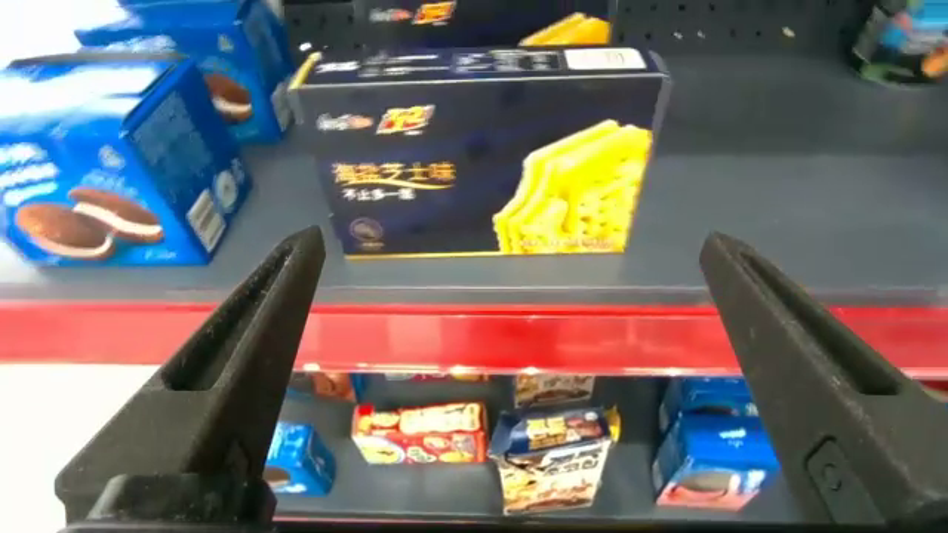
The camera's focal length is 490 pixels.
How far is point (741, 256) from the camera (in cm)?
10.9
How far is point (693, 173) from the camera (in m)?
0.319
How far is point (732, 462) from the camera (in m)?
0.468
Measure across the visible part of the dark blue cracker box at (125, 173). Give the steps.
Actual span ≈ 11.3 cm
Edge pixels: (125, 54), (125, 264)
Span in the image = 264 - 54 = 210 px
